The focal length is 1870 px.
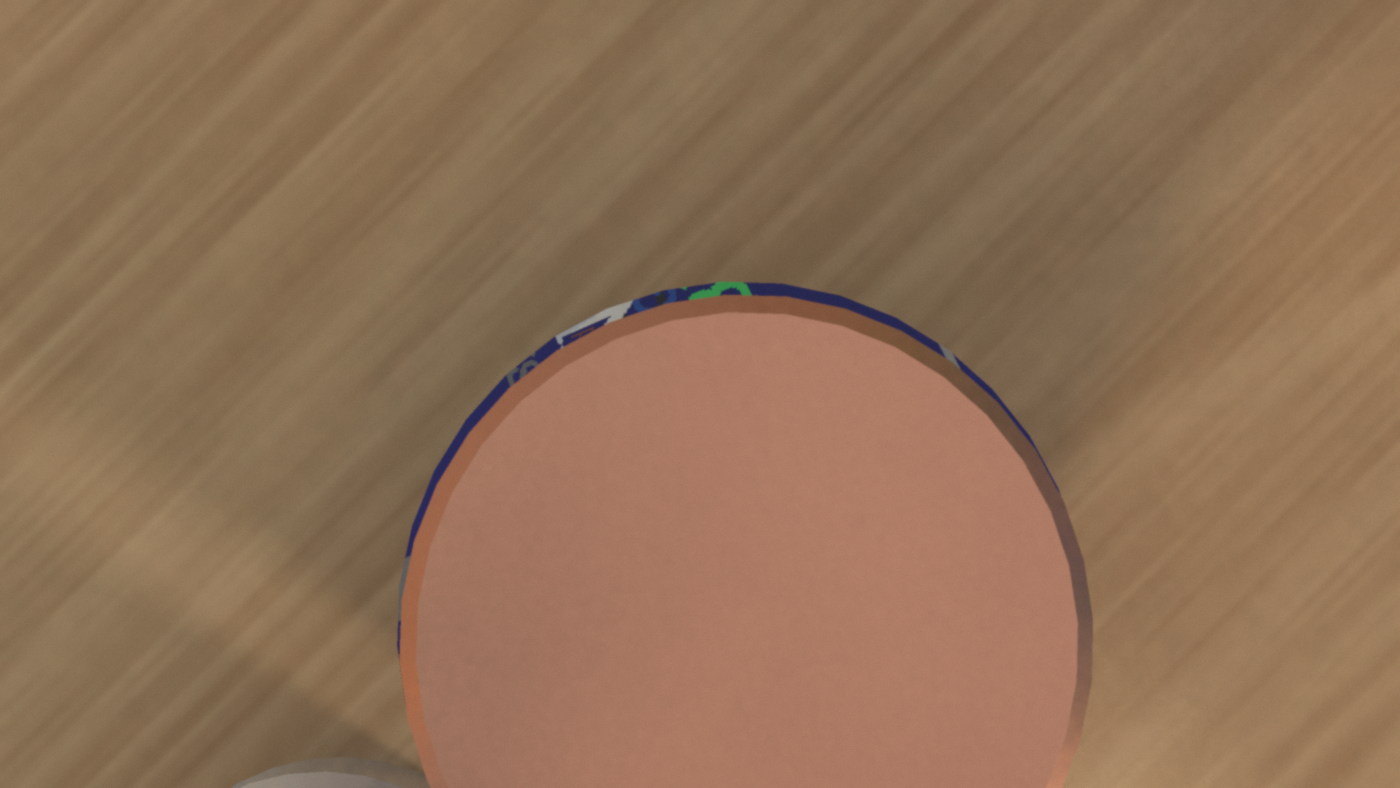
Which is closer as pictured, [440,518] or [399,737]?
[440,518]

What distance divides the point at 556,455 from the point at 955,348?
0.411ft

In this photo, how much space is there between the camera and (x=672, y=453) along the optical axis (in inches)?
7.58

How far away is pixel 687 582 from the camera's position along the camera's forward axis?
0.192m

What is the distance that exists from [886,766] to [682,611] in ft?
0.086

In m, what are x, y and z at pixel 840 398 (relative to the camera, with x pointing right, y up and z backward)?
(0.014, 0.000, -0.193)

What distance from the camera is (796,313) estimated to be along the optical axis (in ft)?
0.635

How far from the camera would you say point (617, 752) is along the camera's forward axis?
191mm

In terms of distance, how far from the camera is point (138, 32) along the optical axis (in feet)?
1.001

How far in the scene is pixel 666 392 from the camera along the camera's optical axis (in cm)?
19.3

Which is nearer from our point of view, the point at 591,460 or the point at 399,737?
the point at 591,460

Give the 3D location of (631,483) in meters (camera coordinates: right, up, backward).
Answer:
(-0.007, -0.009, -0.192)

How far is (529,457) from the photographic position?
193mm

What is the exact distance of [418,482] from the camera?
303 millimetres

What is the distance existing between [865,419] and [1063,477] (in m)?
0.118

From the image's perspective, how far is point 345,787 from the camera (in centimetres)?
27.5

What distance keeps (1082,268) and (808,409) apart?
0.124 m

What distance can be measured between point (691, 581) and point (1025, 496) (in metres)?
0.035

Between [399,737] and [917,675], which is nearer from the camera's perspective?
[917,675]

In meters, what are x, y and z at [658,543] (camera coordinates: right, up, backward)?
(-0.004, -0.015, -0.192)

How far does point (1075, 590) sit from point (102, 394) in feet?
0.577
